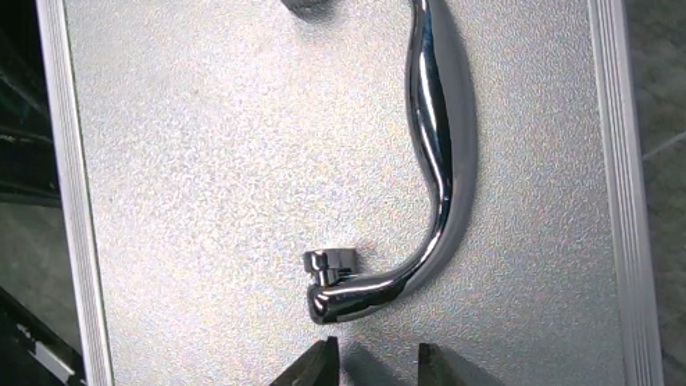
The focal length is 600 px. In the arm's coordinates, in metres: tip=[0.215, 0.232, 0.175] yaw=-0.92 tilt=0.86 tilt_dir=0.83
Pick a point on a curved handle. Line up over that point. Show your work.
Curved handle: at (349, 296)
Spot straight below the gripper: (378, 354)
Offset right in the image ≈ -0.005 m
Offset up in the image ≈ 0.015 m
Image right, in the arm's axes = (cos(yaw), sin(yaw)) = (cos(-0.92), sin(-0.92)) = (0.606, -0.796)
Image up, in the arm's axes = (-sin(yaw), cos(yaw)) = (0.796, 0.606)
Move = offset right × image right + offset up × image up = -0.005 × (0.606, -0.796) + 0.015 × (0.796, 0.606) = (0.009, 0.013) m
Goal = tip + move = (0.215, 0.232) + (0.009, 0.013) = (0.224, 0.245) m
Length of the move = √(0.009² + 0.013²) = 0.016 m
Lined up before the move (within 0.02 m)? 0.016 < 0.02, so yes
